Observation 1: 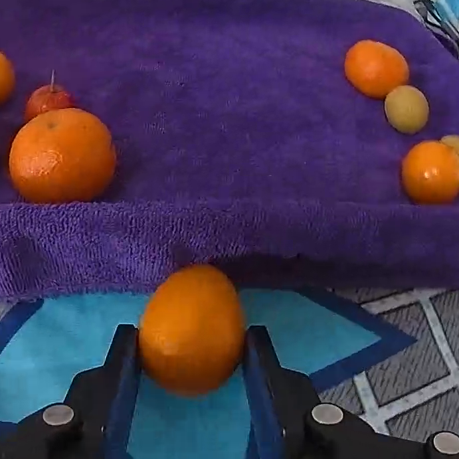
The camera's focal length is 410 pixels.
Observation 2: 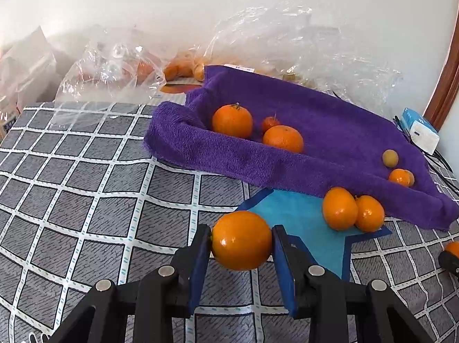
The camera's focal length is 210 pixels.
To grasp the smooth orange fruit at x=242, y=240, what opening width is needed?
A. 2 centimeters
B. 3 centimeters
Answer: B. 3 centimeters
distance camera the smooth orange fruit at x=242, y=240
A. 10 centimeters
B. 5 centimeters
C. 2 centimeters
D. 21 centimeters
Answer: A. 10 centimeters
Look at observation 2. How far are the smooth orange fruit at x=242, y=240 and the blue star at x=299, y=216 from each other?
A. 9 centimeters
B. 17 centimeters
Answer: A. 9 centimeters
